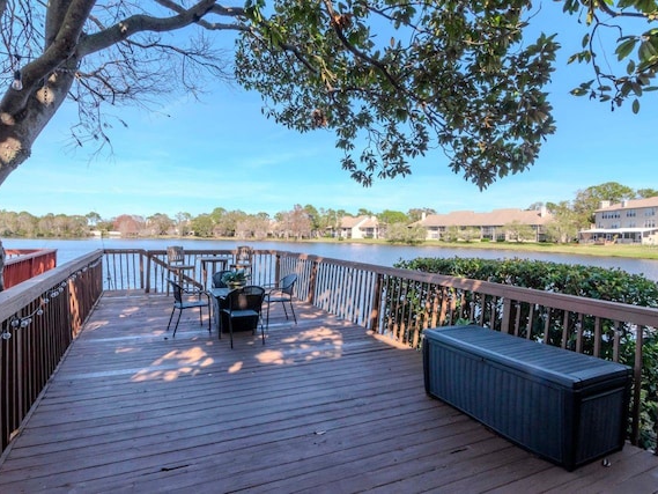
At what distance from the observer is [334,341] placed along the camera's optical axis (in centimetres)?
422

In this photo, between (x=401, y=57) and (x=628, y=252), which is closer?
(x=401, y=57)

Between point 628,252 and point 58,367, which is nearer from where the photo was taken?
point 58,367

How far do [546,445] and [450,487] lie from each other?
0.65 metres

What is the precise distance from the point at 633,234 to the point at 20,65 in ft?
151

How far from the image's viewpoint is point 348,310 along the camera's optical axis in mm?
5389

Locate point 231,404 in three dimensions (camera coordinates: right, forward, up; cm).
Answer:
(-73, 259, -118)

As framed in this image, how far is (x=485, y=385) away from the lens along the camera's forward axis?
7.39 feet

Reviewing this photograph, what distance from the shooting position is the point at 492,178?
314 cm

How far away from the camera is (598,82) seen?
7.14 feet

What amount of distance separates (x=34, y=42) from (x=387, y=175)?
13.7 ft

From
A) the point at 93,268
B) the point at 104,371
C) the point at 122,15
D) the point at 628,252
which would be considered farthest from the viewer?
the point at 628,252

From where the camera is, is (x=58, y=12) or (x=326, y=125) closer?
(x=58, y=12)

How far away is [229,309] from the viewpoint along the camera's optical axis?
4.09 m

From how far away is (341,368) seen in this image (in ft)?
11.1

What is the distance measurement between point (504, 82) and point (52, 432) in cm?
403

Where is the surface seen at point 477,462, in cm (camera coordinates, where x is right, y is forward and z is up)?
(82, 194, -120)

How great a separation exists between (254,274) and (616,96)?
7.01 metres

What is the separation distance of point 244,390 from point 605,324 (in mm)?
2774

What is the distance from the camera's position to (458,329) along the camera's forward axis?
2767 millimetres

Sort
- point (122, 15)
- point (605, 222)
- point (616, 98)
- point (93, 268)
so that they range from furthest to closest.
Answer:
point (605, 222) → point (93, 268) → point (122, 15) → point (616, 98)

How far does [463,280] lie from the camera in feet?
10.6

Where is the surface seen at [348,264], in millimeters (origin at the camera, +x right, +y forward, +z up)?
(297, 5296, -266)
